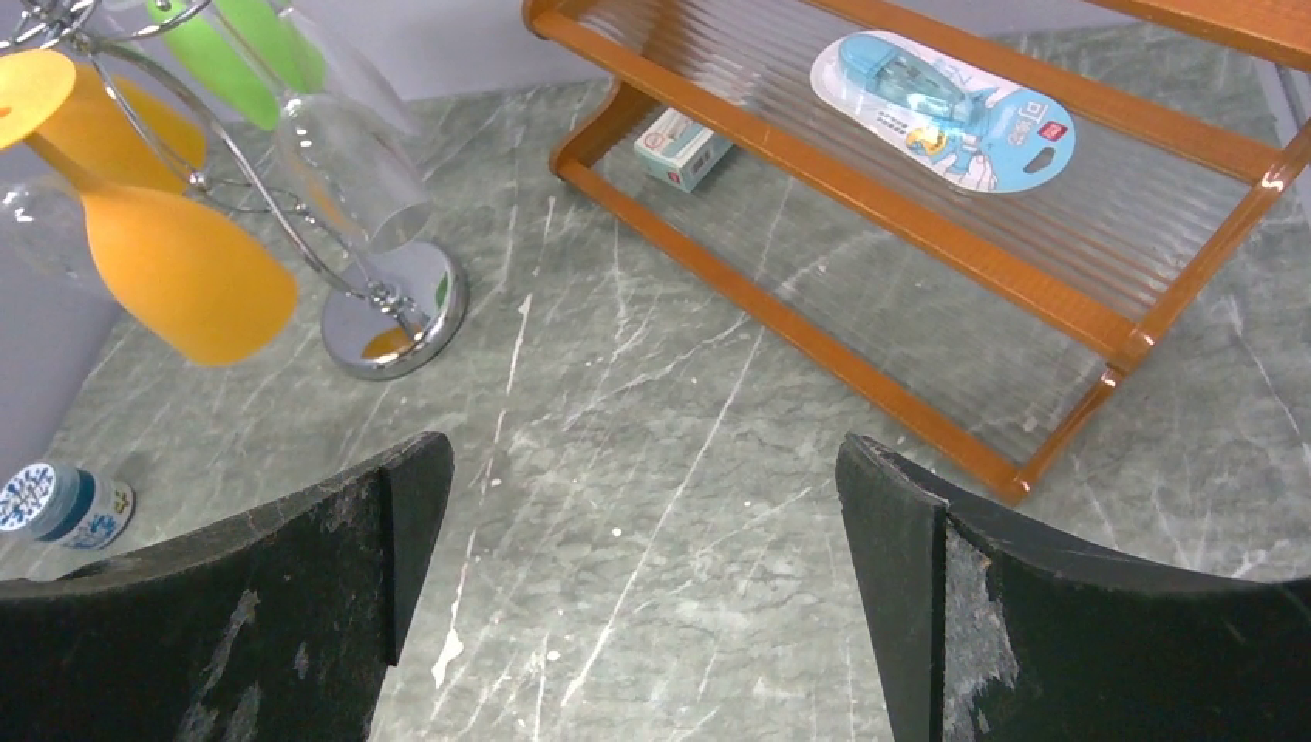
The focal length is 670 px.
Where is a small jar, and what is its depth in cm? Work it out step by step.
Location: (65, 509)
Edges: (58, 544), (73, 468)
Size in the image = sqrt((73 - 58)^2 + (544 - 468)^2) = 77 px
Actual size: about 6.4 cm
Distance = focal length * actual size / size in the image = 670 * 6.4 / 77 = 55.7 cm
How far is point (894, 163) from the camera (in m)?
0.393
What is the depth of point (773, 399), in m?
0.511
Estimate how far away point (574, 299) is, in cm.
59.8
